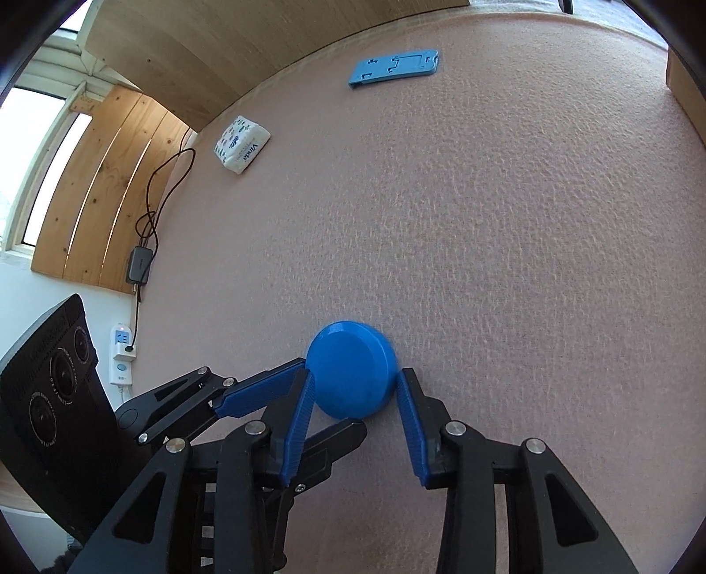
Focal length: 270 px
Is pixel (x=309, y=293) nearer to the point the photo was taken from than pixel (x=514, y=189)? Return a boolean.
False

Is pixel (x=220, y=93) nearer to the point the photo was taken from than pixel (x=486, y=220)? Return a boolean.
False

Is pixel (x=464, y=128) nearer to the point the photo was taken from than pixel (x=428, y=522)? Return a boolean.
False

